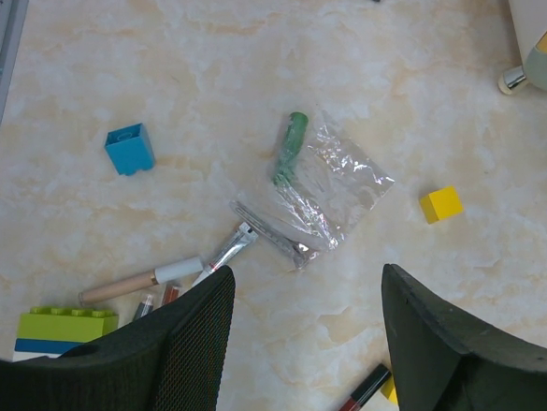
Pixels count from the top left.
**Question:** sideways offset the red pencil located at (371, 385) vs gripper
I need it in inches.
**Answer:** 2.1 in right

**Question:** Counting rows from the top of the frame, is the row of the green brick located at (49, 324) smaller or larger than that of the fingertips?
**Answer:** larger

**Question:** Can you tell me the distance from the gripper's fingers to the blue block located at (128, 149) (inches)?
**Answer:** ~10.2 in

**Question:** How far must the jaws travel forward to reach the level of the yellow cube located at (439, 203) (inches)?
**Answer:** ~6.3 in

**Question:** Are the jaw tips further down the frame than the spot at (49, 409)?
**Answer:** no

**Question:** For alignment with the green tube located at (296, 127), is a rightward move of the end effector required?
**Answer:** no

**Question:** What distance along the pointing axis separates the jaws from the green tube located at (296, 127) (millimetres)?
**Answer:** ~221 mm

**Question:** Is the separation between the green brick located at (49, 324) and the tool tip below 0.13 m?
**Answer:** no

